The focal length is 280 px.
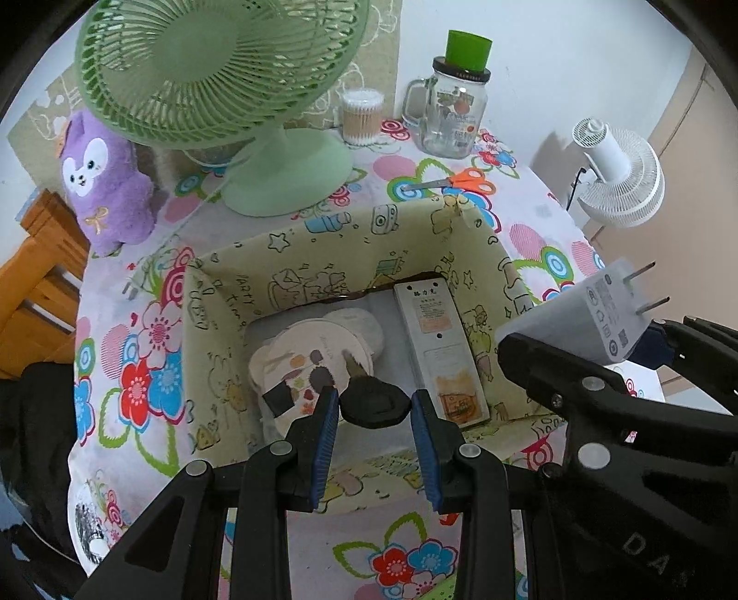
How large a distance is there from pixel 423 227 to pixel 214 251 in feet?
0.453

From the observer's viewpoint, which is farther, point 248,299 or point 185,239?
point 185,239

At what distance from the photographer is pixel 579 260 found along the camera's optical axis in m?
0.288

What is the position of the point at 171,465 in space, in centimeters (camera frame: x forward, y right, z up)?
(18.6, -18.4, -13.2)

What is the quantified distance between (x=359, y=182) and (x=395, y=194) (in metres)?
0.049

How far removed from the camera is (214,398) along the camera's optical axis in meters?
0.139

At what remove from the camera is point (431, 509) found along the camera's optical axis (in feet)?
0.612

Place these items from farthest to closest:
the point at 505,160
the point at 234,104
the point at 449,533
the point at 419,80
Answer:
the point at 505,160
the point at 419,80
the point at 449,533
the point at 234,104

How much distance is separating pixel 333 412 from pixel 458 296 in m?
0.147

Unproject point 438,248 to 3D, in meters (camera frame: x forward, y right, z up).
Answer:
(0.210, 0.051, 0.057)

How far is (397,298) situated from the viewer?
229 mm

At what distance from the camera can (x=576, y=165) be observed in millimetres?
656

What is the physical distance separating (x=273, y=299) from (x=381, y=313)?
90 millimetres

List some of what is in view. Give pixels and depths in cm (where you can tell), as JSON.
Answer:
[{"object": "long white remote", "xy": [441, 351], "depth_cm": 20.8}, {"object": "yellow-green fabric storage box", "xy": [323, 259], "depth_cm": 18.4}, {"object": "purple plush", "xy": [104, 185]}, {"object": "white plug charger", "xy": [586, 319], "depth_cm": 6.7}]

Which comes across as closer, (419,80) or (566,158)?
(419,80)

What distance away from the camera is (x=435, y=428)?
0.298ft

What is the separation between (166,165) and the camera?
297 millimetres

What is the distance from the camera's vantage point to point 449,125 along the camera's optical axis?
289 mm
